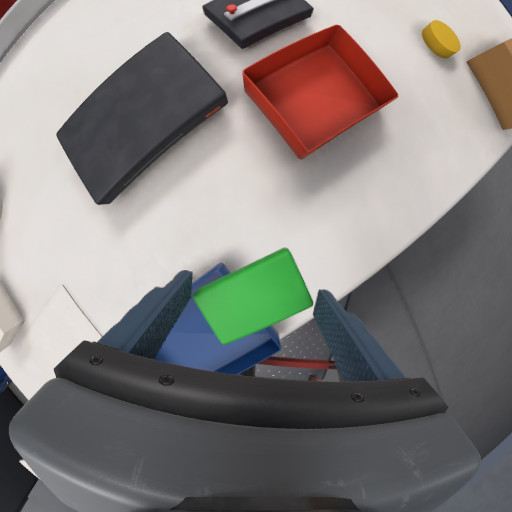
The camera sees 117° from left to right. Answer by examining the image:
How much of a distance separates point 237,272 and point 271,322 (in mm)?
52

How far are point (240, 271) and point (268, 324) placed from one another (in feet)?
0.17

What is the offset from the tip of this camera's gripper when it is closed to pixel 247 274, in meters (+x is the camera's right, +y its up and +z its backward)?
(-0.005, 0.017, 0.008)

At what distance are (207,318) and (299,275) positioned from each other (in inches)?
3.36

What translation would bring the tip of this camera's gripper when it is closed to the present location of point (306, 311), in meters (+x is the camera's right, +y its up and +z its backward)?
(0.106, -0.084, -0.301)

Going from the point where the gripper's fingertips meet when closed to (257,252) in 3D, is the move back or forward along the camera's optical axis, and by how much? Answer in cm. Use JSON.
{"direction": "forward", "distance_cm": 27.3}

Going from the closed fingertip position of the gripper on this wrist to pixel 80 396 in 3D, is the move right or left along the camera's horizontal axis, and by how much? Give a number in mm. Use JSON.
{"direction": "left", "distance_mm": 44}

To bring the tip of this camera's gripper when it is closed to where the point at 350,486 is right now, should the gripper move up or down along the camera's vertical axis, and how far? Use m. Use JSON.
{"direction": "down", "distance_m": 0.017}

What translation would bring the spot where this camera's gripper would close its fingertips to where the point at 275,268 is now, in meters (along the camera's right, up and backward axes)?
(0.017, 0.022, 0.009)

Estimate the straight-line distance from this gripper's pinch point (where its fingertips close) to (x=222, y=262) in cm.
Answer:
28.5

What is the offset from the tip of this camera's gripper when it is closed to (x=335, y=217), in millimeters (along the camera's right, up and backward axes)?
(154, 106, -259)

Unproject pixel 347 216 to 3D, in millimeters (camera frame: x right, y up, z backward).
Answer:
(178, 77, -464)

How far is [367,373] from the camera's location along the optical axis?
0.330 ft

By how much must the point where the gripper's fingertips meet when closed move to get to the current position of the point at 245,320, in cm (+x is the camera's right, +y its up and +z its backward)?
(-0.8, -2.3, -0.1)

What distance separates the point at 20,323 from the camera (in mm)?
500

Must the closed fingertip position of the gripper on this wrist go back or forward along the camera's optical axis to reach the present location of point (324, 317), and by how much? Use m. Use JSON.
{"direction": "back", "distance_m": 0.027}

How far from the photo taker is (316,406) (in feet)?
0.20

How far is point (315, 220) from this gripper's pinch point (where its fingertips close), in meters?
0.30

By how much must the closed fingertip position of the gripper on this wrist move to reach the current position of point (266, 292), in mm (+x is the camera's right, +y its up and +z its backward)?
(10, 2, 4)

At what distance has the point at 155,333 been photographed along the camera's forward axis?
0.386 feet
